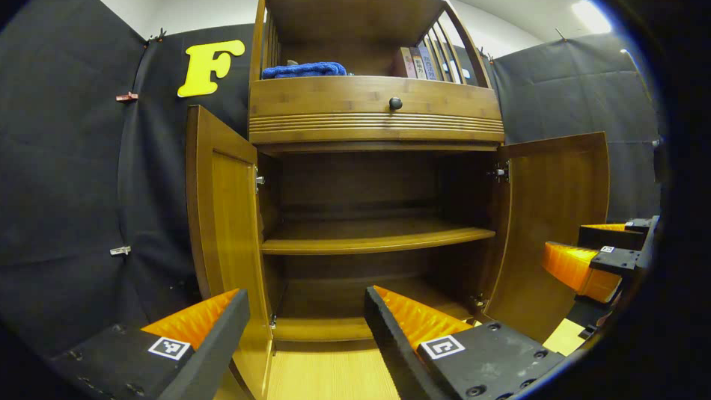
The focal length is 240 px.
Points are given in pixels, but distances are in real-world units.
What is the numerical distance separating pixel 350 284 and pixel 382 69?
3.108 feet

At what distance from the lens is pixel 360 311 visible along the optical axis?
65.0cm

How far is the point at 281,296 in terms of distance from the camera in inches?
27.06

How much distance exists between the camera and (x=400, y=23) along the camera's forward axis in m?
0.646

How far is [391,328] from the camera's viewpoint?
0.333 feet

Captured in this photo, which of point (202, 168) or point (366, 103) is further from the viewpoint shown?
point (366, 103)

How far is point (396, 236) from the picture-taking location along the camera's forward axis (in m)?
0.537

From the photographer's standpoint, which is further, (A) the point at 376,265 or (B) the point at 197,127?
(A) the point at 376,265

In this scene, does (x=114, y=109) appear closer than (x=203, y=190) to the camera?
No

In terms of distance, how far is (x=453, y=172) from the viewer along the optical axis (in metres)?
0.716

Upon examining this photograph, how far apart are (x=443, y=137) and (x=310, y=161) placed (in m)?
0.465

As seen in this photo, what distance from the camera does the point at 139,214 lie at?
66.6 centimetres

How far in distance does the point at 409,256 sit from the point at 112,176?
3.956ft

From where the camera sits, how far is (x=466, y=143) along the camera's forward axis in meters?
0.473

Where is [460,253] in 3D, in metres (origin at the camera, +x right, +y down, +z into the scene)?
(0.331, 0.188, 0.678)

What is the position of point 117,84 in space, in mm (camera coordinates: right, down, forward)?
(-938, -526, 481)

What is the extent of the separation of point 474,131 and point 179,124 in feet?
3.285

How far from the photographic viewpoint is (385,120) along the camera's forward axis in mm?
442

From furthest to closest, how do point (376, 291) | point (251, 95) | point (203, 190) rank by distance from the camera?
1. point (251, 95)
2. point (203, 190)
3. point (376, 291)

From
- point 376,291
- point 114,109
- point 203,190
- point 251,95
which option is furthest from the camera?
point 114,109

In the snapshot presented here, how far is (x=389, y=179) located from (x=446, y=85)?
43.8cm

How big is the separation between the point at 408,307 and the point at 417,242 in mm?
376

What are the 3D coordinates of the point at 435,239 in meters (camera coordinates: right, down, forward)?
(0.177, 0.099, 0.500)
